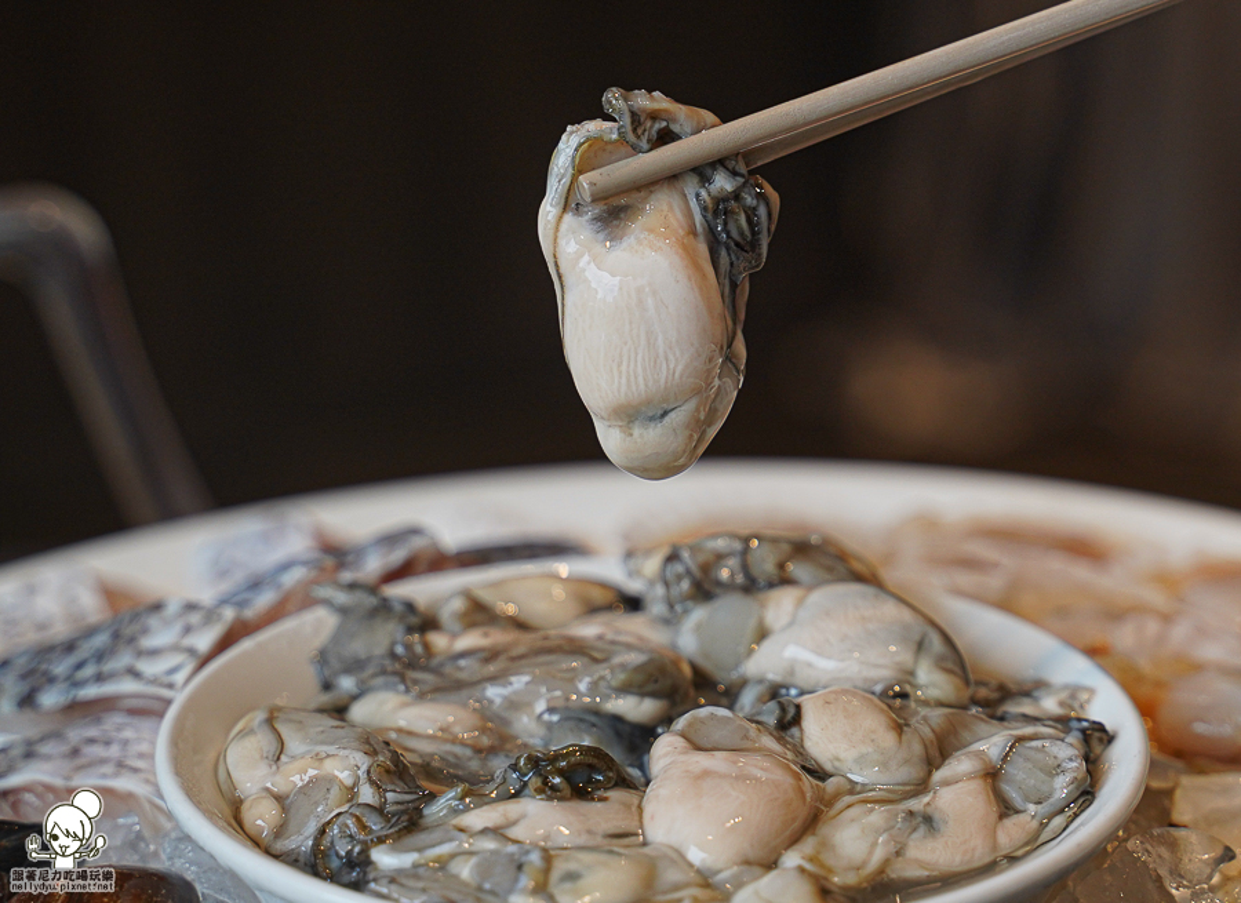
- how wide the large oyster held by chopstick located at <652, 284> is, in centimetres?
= 3.3
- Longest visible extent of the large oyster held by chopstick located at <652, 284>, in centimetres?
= 6.2
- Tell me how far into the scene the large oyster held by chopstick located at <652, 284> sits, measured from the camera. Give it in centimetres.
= 25.7
